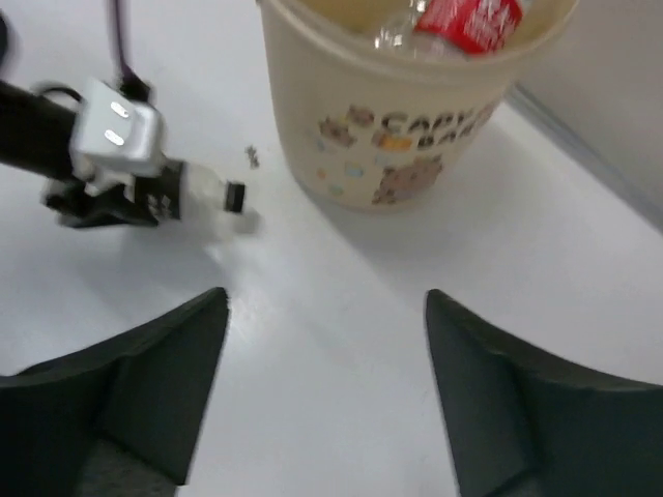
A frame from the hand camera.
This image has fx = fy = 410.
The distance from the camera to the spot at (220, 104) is 0.495 m.
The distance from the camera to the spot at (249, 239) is 0.439 m.
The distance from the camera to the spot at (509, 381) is 0.074 m.
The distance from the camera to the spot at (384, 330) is 0.420 m.
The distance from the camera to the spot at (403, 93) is 0.259 m.
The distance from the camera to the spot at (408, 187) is 0.404 m.
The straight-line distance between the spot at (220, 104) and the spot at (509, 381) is 0.499 m.
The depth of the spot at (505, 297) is 0.446 m.
